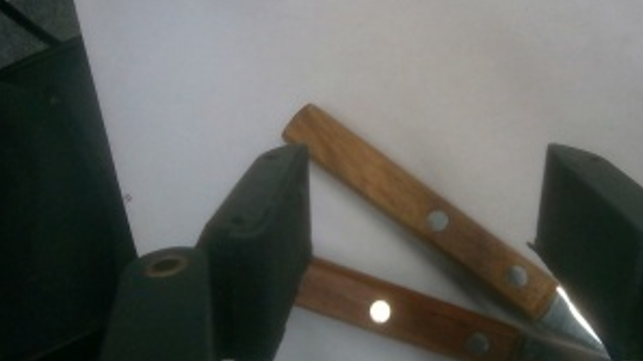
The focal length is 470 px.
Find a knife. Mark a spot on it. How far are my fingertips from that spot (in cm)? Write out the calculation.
Where the fingertips would meet: at (419, 172), depth ≈ 11.2 cm
Knife: at (356, 163), depth ≈ 15.1 cm
Forward = object depth - fingertip depth = 15.1 - 11.2 = 3.9 cm
Right of the fingertips ≈ -1.7 cm
Down from the fingertips ≈ -0.1 cm
Straight-line distance = sqrt(forward^2 + right^2 + down^2) = sqrt(3.9^2 + (-1.7)^2 + (-0.1)^2) = 4.3 cm
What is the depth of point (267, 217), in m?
0.073
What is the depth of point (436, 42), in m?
0.179
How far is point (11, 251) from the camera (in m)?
0.181
